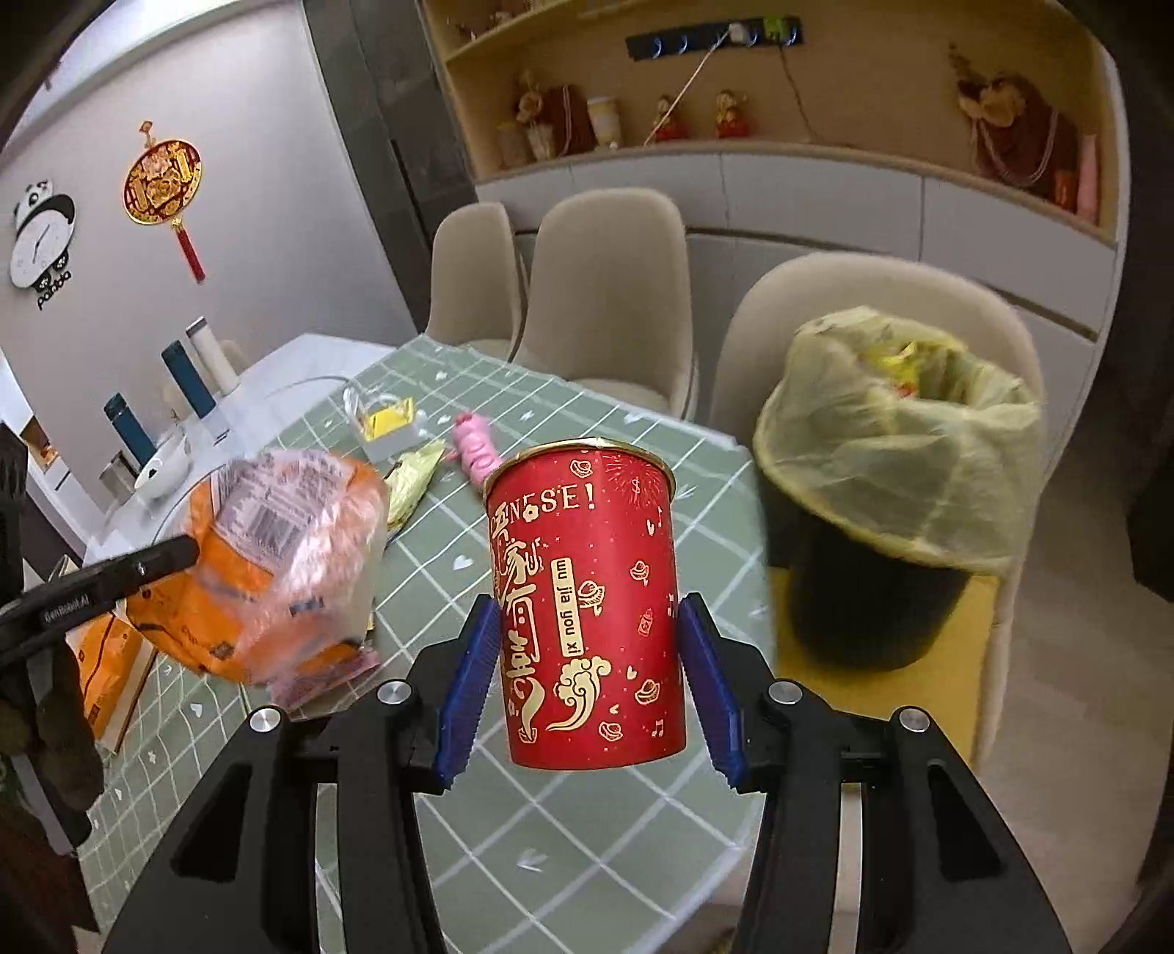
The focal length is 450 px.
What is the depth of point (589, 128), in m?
1.059
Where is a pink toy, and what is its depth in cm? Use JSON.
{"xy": [470, 432], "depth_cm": 39.8}
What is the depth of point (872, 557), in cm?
29.8
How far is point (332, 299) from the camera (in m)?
1.707
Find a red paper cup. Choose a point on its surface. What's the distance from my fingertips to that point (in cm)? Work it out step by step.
Where the fingertips would meet: at (591, 618), depth ≈ 12.9 cm
Red paper cup: at (580, 521), depth ≈ 11.1 cm
Forward = object depth - fingertip depth = 11.1 - 12.9 = -1.8 cm
Right of the fingertips ≈ -0.3 cm
Down from the fingertips ≈ -3.0 cm
Total distance = √(forward² + right² + down²) = √((-1.8)² + (-0.3)² + (-3.0)²) = 3.5 cm
